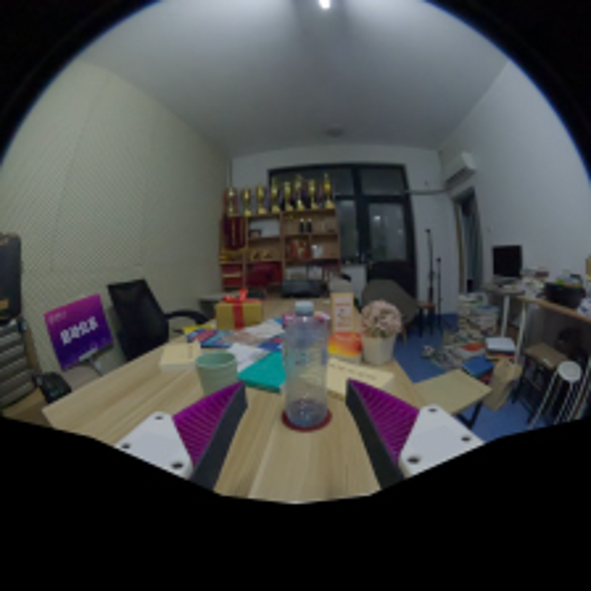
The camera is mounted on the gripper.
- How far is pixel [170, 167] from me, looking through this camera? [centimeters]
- 212.0 cm
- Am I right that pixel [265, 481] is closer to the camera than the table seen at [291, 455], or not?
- yes
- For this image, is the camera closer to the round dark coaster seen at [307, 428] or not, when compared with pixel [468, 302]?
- yes
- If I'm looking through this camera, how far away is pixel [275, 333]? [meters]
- 0.868 m
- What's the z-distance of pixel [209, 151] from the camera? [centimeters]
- 293.5 cm
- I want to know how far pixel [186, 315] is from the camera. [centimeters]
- 176.3 cm
